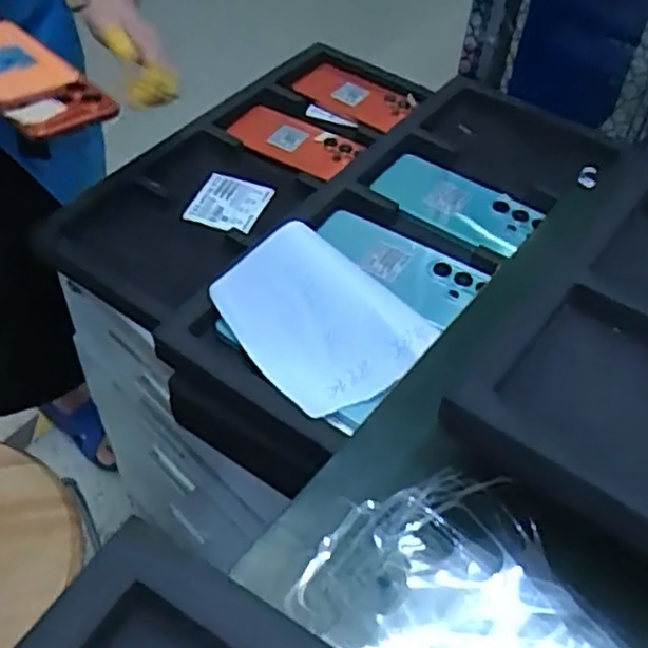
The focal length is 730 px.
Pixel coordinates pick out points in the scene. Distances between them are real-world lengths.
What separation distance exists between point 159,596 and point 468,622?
0.18m

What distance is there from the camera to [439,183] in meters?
0.87

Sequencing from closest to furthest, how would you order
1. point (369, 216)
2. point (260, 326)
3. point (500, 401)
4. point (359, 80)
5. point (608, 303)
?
point (500, 401)
point (608, 303)
point (260, 326)
point (369, 216)
point (359, 80)

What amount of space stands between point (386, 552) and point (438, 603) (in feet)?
0.14

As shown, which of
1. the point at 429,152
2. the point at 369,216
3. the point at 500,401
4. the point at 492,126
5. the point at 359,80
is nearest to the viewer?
the point at 500,401

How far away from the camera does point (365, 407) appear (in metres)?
0.55

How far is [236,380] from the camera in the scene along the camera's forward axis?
0.56 m

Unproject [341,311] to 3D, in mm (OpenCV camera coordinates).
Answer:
(14, -10, 605)

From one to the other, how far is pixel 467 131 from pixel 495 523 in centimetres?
79.6

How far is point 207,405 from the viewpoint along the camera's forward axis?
58.6cm

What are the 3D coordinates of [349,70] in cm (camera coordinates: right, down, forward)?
(5.8, -56.8, 162.8)

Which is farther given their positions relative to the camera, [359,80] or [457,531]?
[359,80]

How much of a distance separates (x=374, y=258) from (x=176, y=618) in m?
0.50

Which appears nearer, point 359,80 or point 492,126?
point 492,126

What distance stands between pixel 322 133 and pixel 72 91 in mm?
603

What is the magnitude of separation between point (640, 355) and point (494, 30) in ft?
2.64

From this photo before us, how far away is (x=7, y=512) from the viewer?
765mm

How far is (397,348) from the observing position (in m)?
0.58

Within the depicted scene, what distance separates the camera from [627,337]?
18.22 inches

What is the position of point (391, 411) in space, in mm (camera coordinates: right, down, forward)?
(47, 62, 518)

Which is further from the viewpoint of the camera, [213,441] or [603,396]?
[213,441]

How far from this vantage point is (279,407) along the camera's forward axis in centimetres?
53.7

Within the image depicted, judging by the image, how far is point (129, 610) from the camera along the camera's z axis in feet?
0.87
